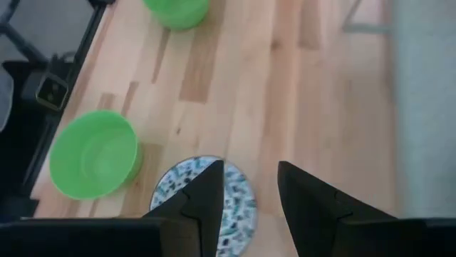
Is the green bowl located at (x=95, y=153) positioned to the left or right of the gripper in this frame?
left
how much further does the gripper need to advance to be level with the green bowl located at (x=95, y=153)
I need it in centimetres. Leave out the unit.
21.4
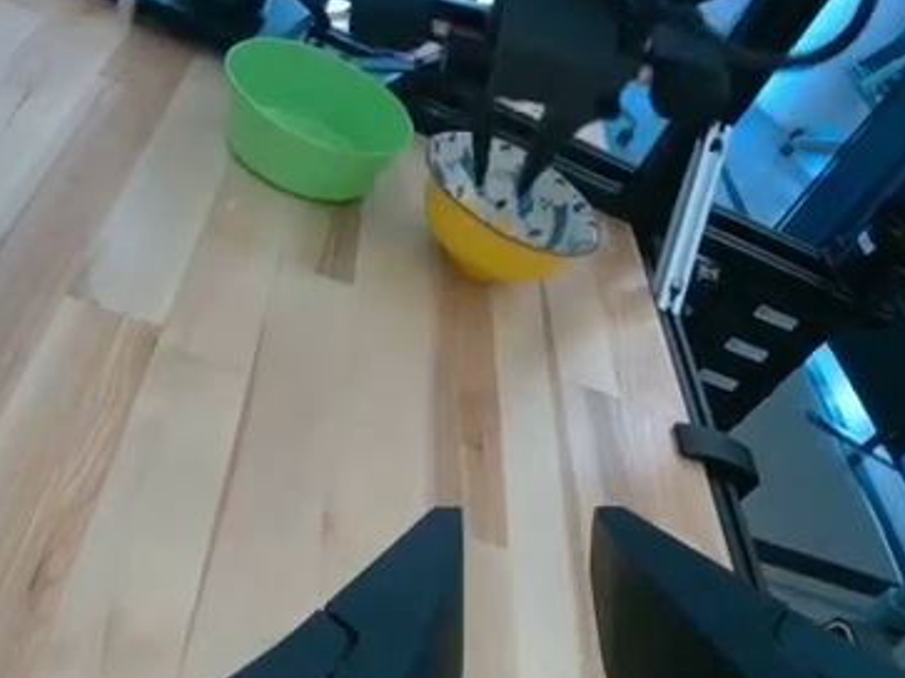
how much further does the gripper need to advance to be level with the bowl located at (x=512, y=240)
I need it in centimetres. Leave out the unit.
39.0
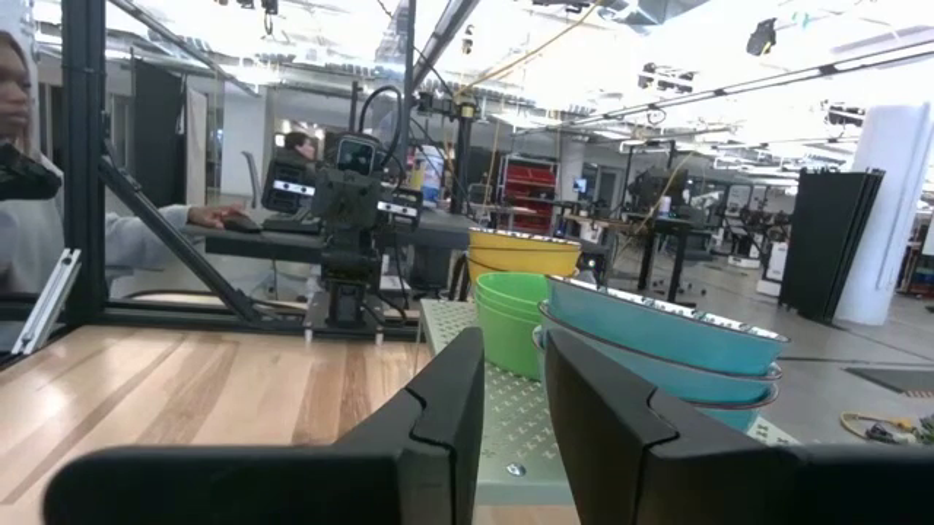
how much further does the gripper need to advance to be level with the bowl located at (x=689, y=336)
I need it in centimetres. Leave out the unit.
8.9
